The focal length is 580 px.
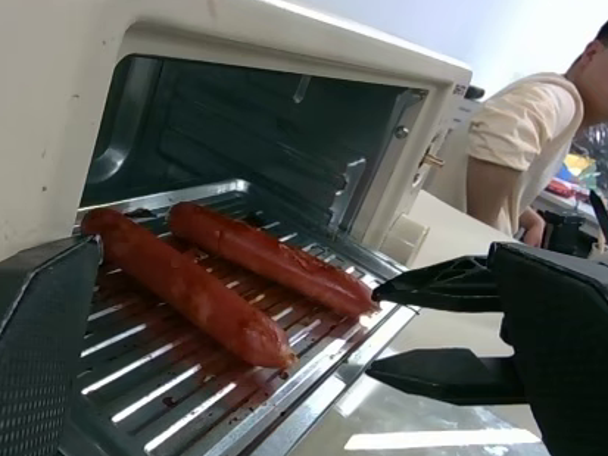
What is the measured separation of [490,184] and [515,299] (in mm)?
1207

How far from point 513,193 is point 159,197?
1.06 metres

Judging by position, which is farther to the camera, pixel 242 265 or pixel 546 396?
pixel 242 265

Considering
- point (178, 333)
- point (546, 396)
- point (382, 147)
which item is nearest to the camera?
point (546, 396)

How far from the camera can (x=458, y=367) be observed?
0.837 ft

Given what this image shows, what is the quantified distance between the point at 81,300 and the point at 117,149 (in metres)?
0.35

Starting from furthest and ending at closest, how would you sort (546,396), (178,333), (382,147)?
1. (382,147)
2. (178,333)
3. (546,396)

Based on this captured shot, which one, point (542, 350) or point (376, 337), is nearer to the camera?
point (542, 350)

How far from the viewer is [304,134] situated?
385mm

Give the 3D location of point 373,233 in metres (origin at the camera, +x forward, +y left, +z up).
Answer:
(0.390, -0.045, -0.003)

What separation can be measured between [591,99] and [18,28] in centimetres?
149.4

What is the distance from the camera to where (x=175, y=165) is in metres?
0.42

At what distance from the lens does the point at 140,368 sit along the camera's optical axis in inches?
8.34

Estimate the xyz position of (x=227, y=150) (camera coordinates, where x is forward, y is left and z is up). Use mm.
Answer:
(406, 54, 54)

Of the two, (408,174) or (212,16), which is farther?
(408,174)

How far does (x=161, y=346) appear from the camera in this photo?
22.7 cm

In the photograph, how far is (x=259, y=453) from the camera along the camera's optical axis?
7.23 inches

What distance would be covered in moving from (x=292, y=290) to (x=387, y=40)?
0.13 metres

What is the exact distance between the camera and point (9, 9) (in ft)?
0.32

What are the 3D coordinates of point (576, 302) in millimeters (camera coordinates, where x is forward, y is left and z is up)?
(80, -36, -10)

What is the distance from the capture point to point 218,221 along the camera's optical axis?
0.30 metres

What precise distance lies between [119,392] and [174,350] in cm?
3.4

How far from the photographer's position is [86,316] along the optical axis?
0.10 m
